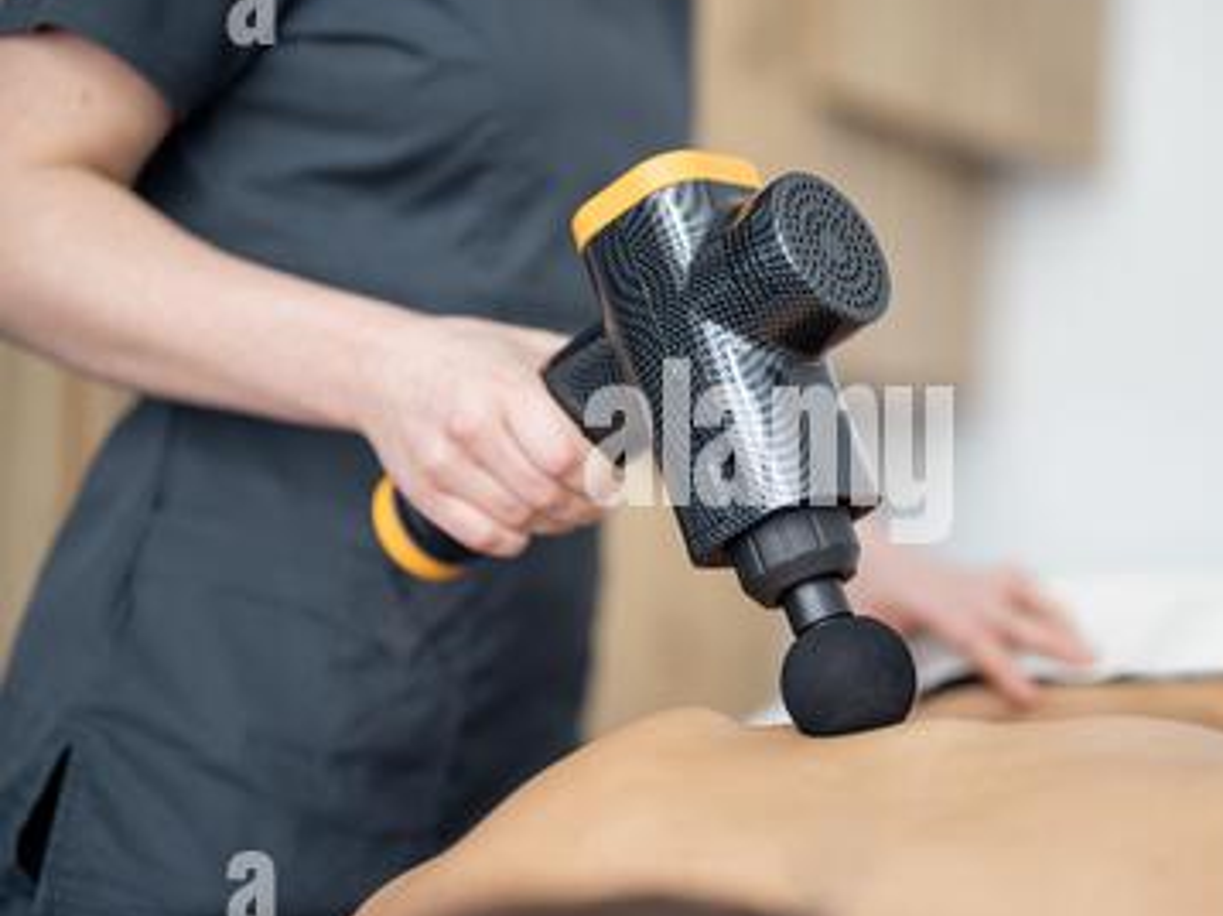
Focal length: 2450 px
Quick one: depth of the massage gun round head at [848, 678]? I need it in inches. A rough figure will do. 34 in
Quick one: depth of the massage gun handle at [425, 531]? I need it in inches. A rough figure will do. 40 in
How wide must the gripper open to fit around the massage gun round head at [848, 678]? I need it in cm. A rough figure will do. 5 cm
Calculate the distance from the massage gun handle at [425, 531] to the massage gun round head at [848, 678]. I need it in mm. 249 mm
